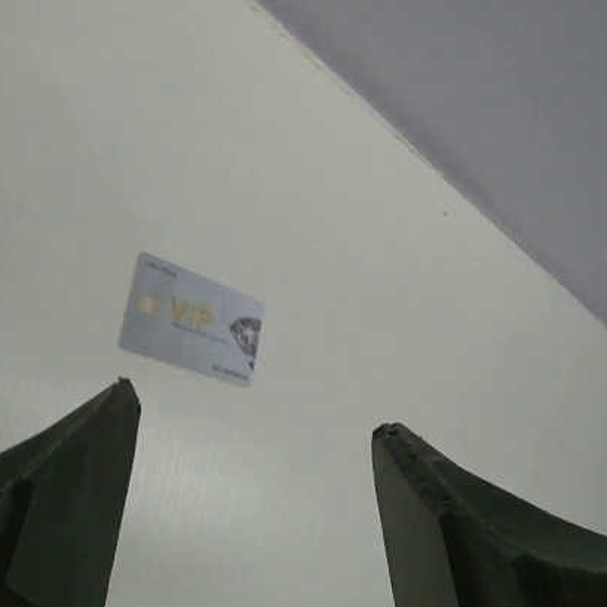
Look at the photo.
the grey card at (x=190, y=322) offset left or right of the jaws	Left by 4.3 centimeters.
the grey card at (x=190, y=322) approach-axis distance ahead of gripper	13.8 centimeters.
